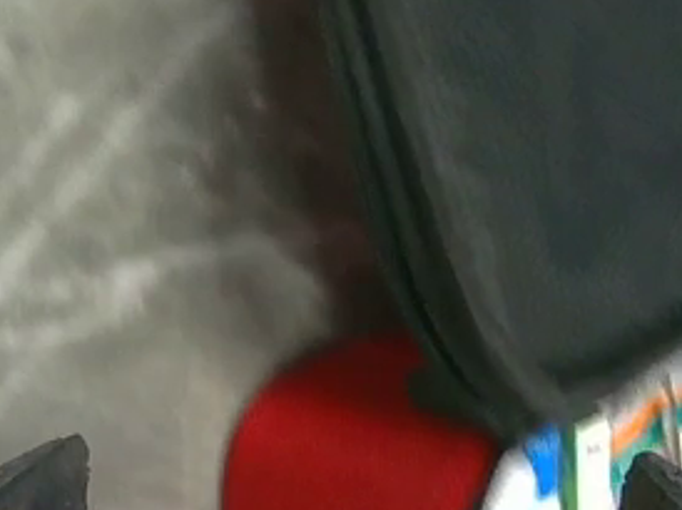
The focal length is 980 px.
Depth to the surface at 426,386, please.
9.4 inches.

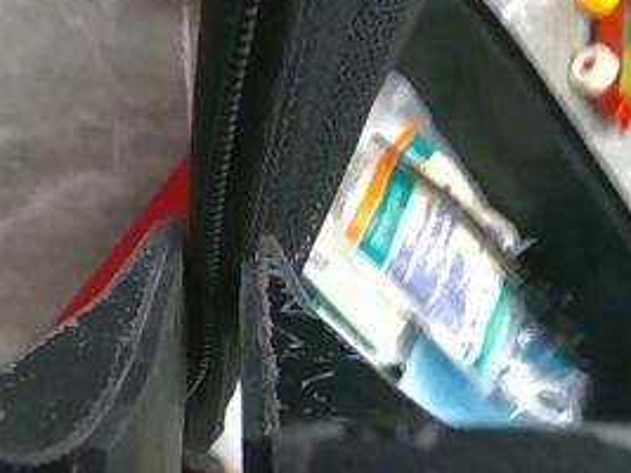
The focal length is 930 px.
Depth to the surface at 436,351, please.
17.3 inches.

